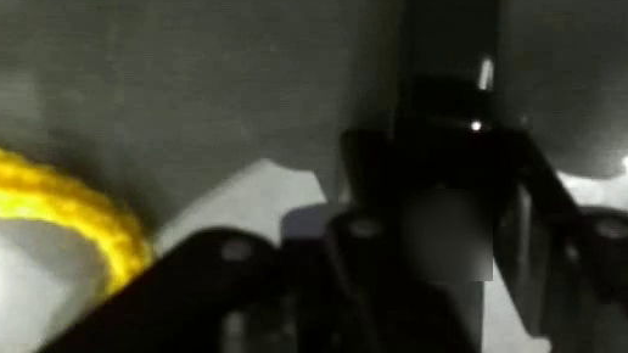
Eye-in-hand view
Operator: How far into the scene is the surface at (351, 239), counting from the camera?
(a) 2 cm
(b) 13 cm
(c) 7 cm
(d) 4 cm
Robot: b
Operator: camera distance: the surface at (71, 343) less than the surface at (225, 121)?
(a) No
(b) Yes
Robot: b
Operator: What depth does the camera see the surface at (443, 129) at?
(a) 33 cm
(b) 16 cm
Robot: b
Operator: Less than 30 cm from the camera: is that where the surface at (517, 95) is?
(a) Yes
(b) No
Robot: a
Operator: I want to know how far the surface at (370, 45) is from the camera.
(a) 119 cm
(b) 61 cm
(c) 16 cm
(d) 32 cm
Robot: c
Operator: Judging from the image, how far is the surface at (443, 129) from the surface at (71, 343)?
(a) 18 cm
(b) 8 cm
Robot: b
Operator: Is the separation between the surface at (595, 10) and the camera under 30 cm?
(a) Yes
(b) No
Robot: a
